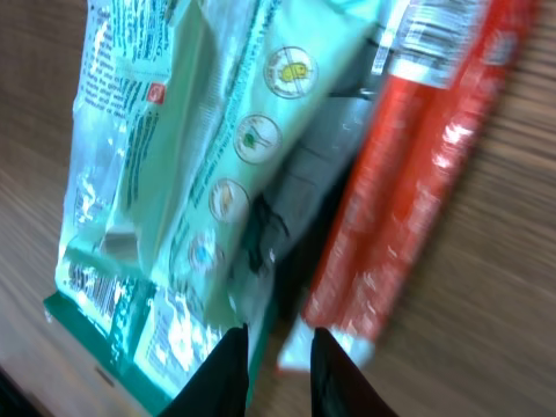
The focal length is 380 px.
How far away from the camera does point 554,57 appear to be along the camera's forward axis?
9.2cm

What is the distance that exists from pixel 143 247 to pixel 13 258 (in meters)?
0.223

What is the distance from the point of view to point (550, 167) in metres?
0.098

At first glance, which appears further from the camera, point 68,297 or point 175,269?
point 68,297

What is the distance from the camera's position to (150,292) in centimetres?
18.0

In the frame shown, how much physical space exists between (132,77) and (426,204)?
0.299ft

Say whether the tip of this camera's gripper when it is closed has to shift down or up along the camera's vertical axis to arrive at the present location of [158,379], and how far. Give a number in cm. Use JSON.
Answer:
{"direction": "down", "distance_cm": 5.3}

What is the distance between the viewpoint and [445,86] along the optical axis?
0.091 m

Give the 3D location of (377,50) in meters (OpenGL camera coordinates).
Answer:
(0.026, 0.042, -0.098)

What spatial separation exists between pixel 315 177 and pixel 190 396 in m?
0.073

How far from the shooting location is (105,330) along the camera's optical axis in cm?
20.6

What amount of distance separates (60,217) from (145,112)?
0.539ft

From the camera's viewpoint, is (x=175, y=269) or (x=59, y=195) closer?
(x=175, y=269)

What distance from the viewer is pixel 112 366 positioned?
8.13 inches

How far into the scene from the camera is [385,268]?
11.6 cm

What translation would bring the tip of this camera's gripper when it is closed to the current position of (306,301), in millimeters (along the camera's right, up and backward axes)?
(10, 3, -33)

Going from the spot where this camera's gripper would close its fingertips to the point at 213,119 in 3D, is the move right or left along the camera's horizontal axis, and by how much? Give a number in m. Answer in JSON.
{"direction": "left", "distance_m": 0.018}

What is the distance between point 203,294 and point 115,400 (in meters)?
0.198

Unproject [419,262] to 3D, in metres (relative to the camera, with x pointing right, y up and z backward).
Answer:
(0.047, -0.018, -0.123)

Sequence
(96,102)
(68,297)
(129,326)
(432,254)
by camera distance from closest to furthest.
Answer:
1. (432,254)
2. (96,102)
3. (129,326)
4. (68,297)

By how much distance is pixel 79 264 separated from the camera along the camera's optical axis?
5.65 inches

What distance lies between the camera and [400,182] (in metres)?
0.105

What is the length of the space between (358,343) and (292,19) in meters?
0.104

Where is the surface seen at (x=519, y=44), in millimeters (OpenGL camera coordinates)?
(61, 42, -94)

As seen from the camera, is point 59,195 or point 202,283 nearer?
point 202,283

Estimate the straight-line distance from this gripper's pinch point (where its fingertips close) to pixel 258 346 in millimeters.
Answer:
62

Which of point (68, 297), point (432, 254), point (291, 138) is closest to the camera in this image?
point (291, 138)
